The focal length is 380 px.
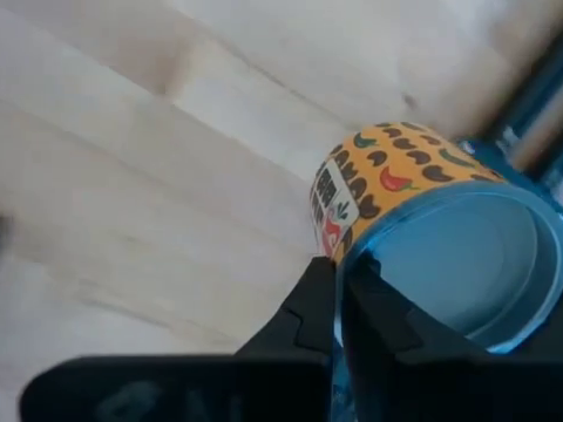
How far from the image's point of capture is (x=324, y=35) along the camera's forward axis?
22.6 centimetres

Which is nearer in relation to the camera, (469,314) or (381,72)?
(469,314)

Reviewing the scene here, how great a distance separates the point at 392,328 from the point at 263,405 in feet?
0.11

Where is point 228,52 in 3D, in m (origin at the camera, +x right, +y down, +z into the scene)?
(-0.031, -0.094, 0.225)

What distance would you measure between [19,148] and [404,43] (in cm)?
24.4

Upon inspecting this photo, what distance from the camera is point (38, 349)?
29.5cm

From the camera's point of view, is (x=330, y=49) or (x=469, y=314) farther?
(x=330, y=49)

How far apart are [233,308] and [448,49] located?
0.784 feet

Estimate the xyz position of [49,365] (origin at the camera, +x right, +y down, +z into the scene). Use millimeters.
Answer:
(-178, 119, 301)

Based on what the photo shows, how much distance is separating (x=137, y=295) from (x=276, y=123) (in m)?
0.16

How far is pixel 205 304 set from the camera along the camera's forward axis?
29.3 cm

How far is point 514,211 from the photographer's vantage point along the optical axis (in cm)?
10.2

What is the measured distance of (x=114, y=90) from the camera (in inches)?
8.99

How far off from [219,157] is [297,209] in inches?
2.53

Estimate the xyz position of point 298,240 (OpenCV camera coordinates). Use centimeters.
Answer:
(1.3, 2.2, 27.9)

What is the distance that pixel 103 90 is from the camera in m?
0.23

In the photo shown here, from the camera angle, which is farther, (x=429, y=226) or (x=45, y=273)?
(x=45, y=273)

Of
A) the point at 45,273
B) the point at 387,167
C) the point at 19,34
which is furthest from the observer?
the point at 45,273

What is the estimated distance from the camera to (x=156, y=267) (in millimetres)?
277

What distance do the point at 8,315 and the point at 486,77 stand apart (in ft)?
1.22

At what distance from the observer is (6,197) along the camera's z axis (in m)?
0.25

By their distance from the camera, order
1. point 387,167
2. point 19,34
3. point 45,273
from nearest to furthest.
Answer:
point 387,167 < point 19,34 < point 45,273

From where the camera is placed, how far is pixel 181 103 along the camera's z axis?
0.23 m
